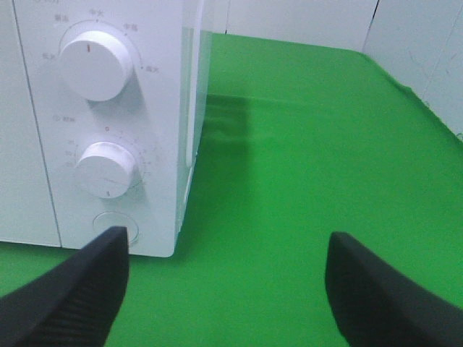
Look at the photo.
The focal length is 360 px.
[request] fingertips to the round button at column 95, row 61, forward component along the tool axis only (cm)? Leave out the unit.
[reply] 10.9
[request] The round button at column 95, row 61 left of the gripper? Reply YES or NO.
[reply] YES
